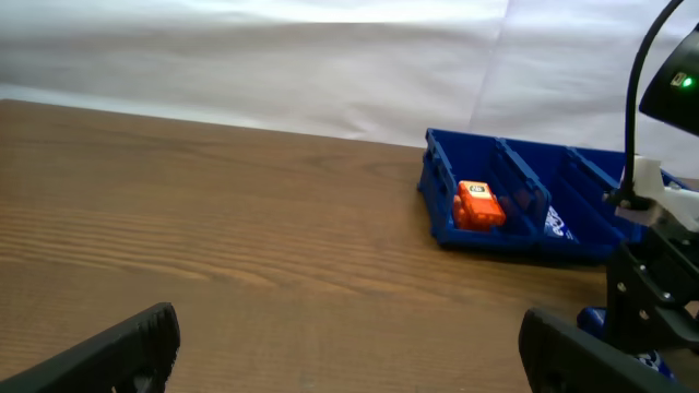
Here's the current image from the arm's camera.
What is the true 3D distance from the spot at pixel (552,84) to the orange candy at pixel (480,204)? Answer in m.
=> ~0.317m
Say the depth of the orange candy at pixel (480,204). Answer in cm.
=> ~39.4cm
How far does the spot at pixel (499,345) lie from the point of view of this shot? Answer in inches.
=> ~11.4in
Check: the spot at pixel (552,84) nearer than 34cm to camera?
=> No
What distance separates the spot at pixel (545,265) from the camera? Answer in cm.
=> ~38.6cm
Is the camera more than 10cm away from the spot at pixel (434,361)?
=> Yes
